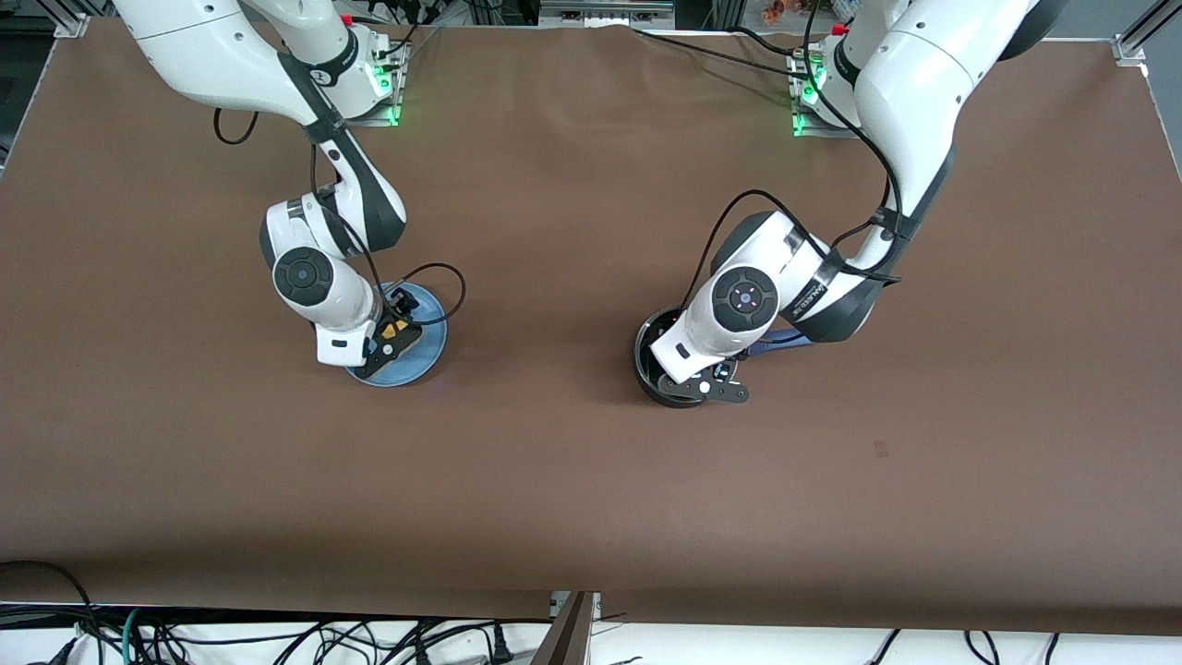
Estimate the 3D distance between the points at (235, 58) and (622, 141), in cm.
73.8
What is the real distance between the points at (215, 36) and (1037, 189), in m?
1.41
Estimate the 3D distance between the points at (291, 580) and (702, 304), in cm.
80.5
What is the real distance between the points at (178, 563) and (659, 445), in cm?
81.5
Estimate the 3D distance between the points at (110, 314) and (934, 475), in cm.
151.0
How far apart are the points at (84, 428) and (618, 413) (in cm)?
93.4
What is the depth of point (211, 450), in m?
1.04
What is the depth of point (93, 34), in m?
1.33
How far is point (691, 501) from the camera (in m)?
1.01
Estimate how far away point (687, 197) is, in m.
1.20
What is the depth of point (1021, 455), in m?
1.04
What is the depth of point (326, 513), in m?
1.01
